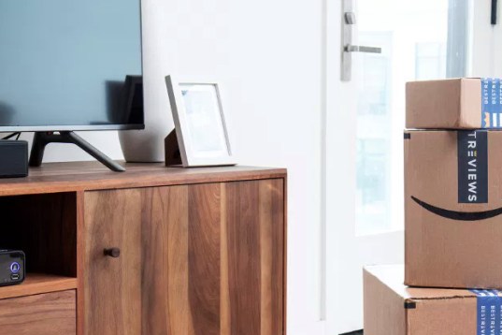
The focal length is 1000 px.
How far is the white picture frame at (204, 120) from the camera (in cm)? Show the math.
Edge pixels: (165, 75), (234, 164)
Actual size ≈ 27.5 cm
Apparent size = √((234 - 165)² + (164 - 75)²) = 113 px
Depth = focal length × actual size / apparent size = 1000 × 27.5 / 113 = 243.4 cm
